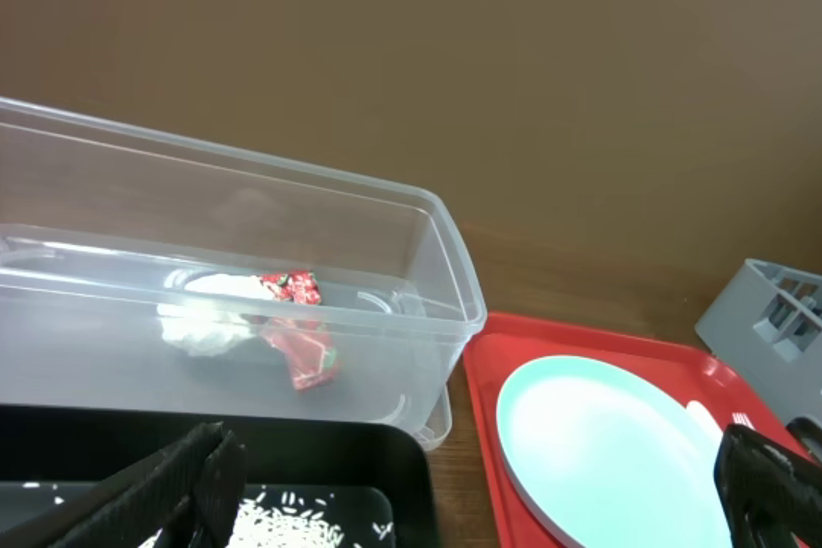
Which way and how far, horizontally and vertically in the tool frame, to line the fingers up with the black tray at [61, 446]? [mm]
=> 188 mm left, then 93 mm down
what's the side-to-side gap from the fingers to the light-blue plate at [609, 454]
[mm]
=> 94 mm right
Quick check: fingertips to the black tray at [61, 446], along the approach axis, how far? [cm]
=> 9.2 cm
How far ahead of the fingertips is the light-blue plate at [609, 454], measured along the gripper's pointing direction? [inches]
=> 7.6 in
